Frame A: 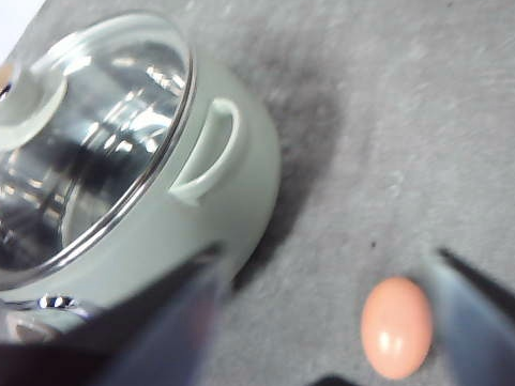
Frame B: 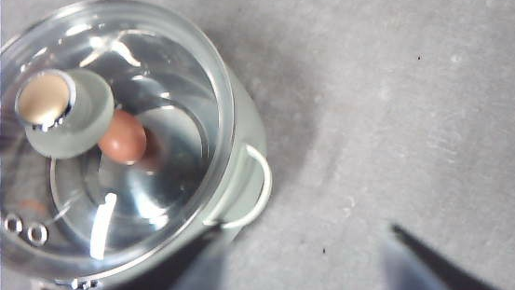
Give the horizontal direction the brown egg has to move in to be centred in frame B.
right
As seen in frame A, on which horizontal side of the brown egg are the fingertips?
left
